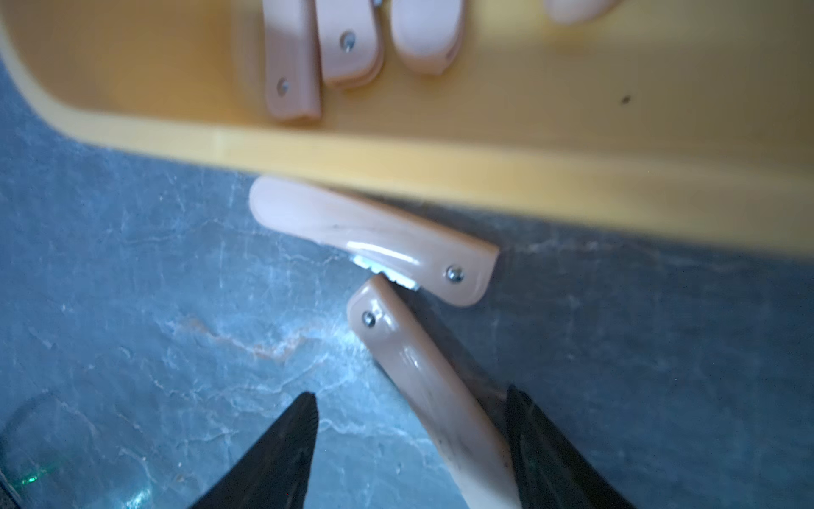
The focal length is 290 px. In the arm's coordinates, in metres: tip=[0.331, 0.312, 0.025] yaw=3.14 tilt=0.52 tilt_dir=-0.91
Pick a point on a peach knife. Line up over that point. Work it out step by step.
Peach knife: at (397, 343)
Spot straight below the gripper: (416, 398)
Offset right in the picture ≈ -0.008 m
Offset up in the picture ≈ 0.018 m
Picture right, in the arm's axes = (cos(yaw), sin(yaw)) = (cos(3.14), sin(3.14)) = (-1.000, 0.002)
Picture up, in the arm's axes = (-sin(yaw), cos(yaw)) = (-0.002, -1.000)
Move = offset right × picture right + offset up × picture up = -0.008 × (-1.000, 0.002) + 0.018 × (-0.002, -1.000) = (0.008, -0.018) m
Goal = tip + move = (0.331, 0.312) + (0.008, -0.018) = (0.339, 0.294) m
Distance to move = √(0.008² + (-0.018)²) = 0.01970 m
Lined up before the move (within 0.02 m)? 0.01970 < 0.02, so yes
